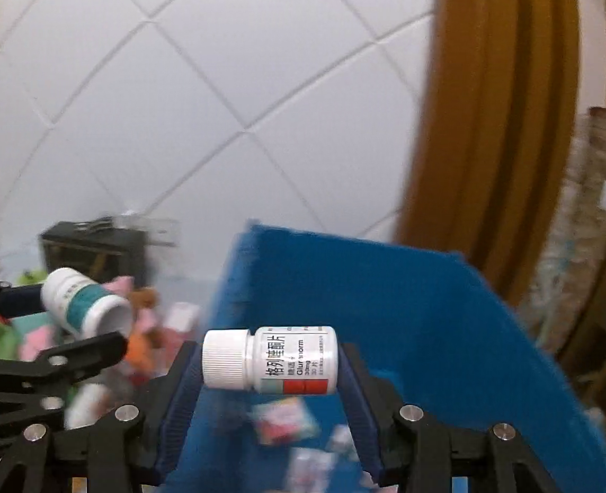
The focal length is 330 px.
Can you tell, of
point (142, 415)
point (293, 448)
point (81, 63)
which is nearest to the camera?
point (142, 415)

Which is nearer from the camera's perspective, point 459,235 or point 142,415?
point 142,415

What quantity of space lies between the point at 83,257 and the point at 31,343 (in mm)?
272

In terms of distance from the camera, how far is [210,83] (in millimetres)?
677

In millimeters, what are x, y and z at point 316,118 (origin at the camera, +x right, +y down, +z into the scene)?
(36, -304, 735)

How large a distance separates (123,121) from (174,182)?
21.3 cm

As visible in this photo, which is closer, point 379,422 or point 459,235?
point 379,422

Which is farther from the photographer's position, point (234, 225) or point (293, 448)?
point (234, 225)

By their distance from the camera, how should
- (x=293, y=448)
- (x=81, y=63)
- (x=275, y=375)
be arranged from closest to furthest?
(x=275, y=375) < (x=293, y=448) < (x=81, y=63)

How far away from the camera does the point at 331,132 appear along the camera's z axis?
0.75 metres

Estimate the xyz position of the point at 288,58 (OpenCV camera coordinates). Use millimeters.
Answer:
(-24, -437, 669)

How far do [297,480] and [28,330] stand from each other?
0.49 meters

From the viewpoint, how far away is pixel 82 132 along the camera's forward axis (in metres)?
0.68

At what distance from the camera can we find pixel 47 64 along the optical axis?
0.58 meters

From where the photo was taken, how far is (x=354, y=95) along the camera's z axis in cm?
71.9

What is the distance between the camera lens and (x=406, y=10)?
63.6cm

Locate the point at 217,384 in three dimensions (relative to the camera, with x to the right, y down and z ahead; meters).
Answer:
(-0.031, 0.051, 0.110)

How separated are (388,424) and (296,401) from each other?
46.9cm

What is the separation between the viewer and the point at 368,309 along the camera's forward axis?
23.28 inches

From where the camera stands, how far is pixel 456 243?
782mm

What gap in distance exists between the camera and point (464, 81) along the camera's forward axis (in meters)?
0.63

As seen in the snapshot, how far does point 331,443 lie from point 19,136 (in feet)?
3.60

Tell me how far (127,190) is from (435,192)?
0.78 meters
